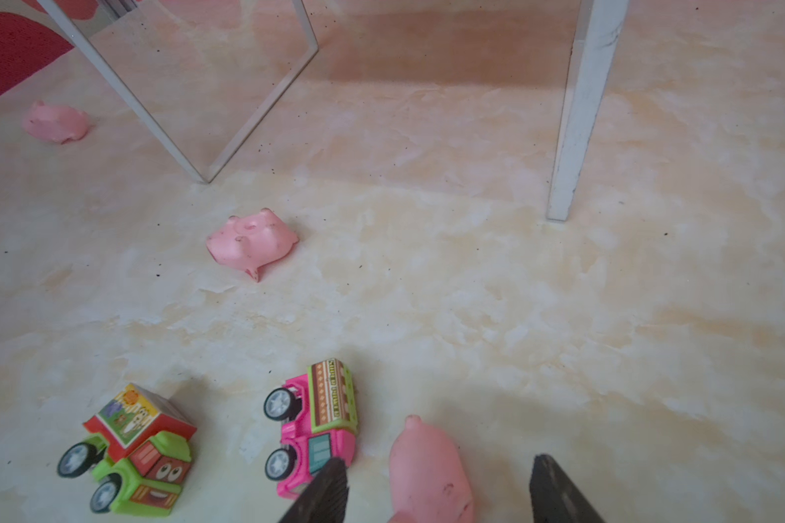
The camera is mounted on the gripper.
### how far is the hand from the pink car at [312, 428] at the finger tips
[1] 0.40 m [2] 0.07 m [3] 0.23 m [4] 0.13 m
2

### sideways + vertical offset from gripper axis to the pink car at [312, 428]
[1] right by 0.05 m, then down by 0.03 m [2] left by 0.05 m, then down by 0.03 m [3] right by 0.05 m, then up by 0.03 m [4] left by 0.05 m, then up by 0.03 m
2

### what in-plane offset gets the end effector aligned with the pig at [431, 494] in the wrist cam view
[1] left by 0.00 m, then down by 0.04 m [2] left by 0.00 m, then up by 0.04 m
1

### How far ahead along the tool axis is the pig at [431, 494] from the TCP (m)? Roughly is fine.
0.02 m

